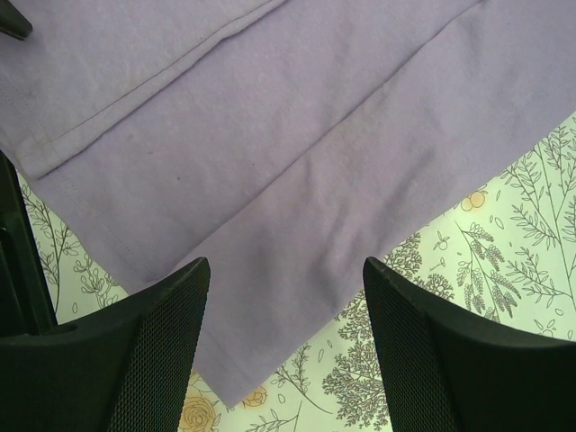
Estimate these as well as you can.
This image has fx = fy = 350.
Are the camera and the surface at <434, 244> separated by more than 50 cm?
No
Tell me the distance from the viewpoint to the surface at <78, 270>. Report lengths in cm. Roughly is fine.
Roughly 22 cm
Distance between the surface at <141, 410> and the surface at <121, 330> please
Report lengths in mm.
Roughly 23 mm
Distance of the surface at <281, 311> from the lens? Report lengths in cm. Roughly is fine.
Roughly 22 cm
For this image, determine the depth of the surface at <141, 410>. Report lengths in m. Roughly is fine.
Roughly 0.08 m
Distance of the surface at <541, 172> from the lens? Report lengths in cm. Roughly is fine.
Roughly 23 cm
